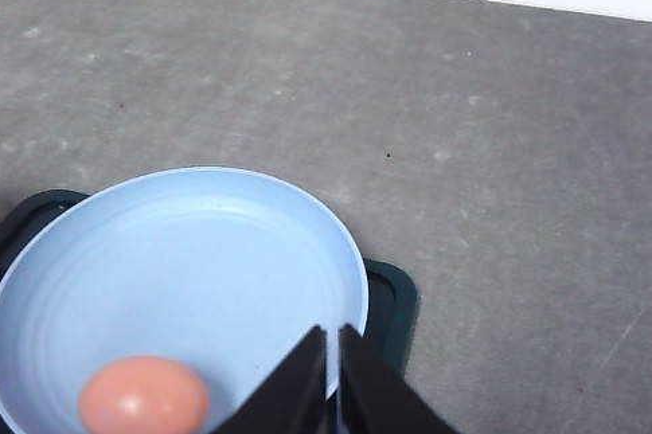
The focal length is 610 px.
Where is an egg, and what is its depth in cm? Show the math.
Location: (144, 403)
Edges: (78, 405), (207, 405)
Span in pixels = 207 - 78 = 129 px
True span ≈ 5.9 cm
Depth = focal length × true span / span in pixels = 610 × 5.9 / 129 = 27.9 cm
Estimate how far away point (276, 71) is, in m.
0.557
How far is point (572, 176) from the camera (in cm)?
45.6
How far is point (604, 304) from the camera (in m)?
0.369
